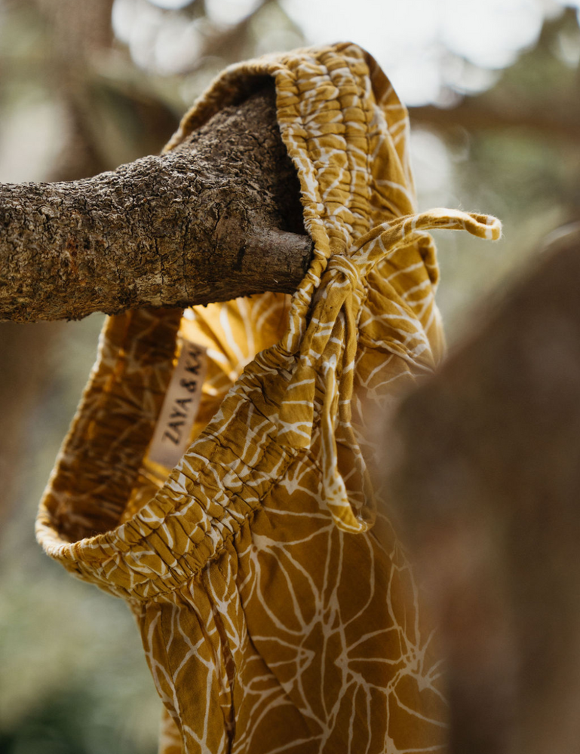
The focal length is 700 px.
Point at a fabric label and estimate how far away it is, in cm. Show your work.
Location: (179, 406)
Opposite edges: (164, 465), (197, 344)
Size in the image = √((197 − 164)² + (465 − 344)²) = 125 px
Physical size ≈ 5.2 cm
Distance = focal length × physical size ÷ size in the image = 700 × 5.2 ÷ 125 = 29.1 cm
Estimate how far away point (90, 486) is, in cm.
29.0
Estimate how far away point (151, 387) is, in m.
0.302
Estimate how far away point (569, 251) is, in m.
0.159
